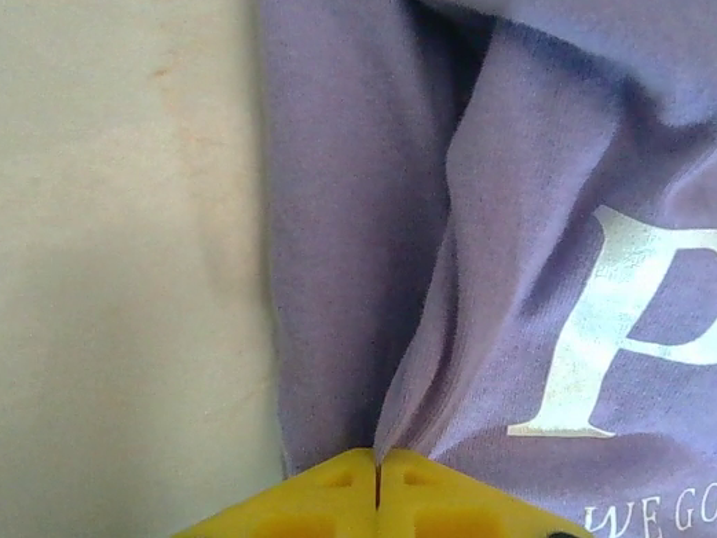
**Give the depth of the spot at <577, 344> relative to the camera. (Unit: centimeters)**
Depth: 9.4cm.

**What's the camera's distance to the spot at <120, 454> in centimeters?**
It's 9.1cm away.

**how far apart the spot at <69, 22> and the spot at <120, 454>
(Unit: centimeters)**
About 7.2cm.

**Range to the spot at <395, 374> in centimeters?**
9.5cm or so.

